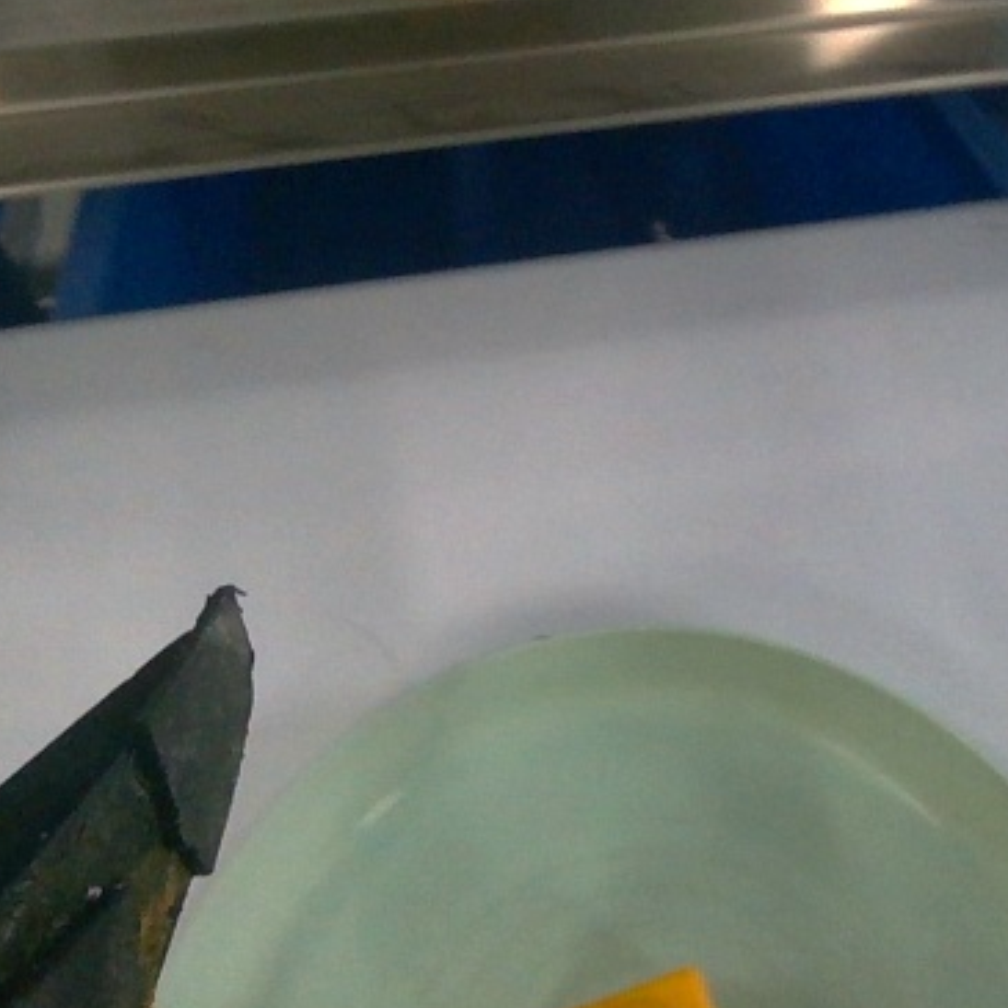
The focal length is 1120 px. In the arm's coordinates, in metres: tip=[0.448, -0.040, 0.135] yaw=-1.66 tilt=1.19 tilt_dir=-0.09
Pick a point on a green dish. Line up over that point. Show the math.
Green dish: pixel (578, 818)
Going straight down, the gripper lands at: (655, 987)
Gap right in the image ≈ -0.014 m
Gap up in the image ≈ 0.030 m
Image right, in the arm's axes = (cos(yaw), sin(yaw)) = (cos(-1.66), sin(-1.66)) = (-0.089, -0.996)
Image up, in the arm's axes = (-sin(yaw), cos(yaw)) = (0.996, -0.089)
Move = gap right × image right + gap up × image up = -0.014 × (-0.089, -0.996) + 0.030 × (0.996, -0.089) = (0.031, 0.011) m
Goal = tip + move = (0.448, -0.040) + (0.031, 0.011) = (0.479, -0.029) m
Distance to move = √(0.031² + 0.011²) = 0.033 m
Lined up before the move (within 0.02 m)? 0.033 ≥ 0.02, so no
